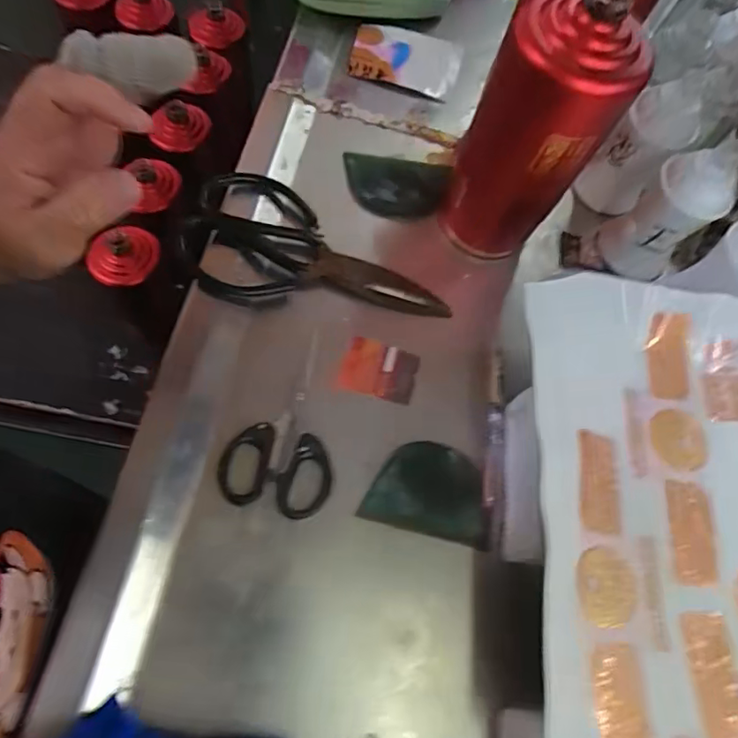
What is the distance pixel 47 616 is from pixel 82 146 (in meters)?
0.26

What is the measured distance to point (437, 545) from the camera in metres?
0.35

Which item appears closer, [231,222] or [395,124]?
[231,222]

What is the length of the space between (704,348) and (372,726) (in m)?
0.32

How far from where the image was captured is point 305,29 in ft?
1.73

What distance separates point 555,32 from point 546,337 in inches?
6.85

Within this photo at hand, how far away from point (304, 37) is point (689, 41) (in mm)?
342

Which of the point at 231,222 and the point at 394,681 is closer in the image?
the point at 394,681

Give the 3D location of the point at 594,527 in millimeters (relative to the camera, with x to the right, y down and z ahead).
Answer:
(130, 91, 317)

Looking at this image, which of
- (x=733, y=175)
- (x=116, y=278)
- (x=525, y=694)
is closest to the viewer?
(x=525, y=694)

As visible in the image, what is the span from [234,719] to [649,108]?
0.48 meters

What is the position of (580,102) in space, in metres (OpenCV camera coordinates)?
(0.118, -0.149, 0.308)

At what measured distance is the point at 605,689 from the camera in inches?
11.09

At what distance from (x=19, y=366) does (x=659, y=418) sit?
28.56 inches

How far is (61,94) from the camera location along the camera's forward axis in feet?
0.76

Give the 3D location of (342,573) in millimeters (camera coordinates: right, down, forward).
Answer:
(-16, 124, 333)

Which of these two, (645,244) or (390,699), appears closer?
(390,699)

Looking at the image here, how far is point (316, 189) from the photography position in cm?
46.5

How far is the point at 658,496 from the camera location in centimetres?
33.6

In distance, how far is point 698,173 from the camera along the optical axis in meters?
0.38

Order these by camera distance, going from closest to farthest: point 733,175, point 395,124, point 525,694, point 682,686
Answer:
point 682,686
point 525,694
point 733,175
point 395,124

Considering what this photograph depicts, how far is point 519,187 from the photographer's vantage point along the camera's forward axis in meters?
0.38

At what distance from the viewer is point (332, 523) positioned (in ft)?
1.12
